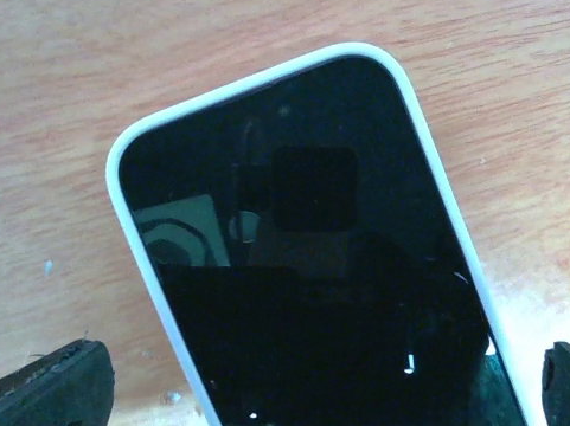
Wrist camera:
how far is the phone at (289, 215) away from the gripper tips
Roughly 3.6cm.
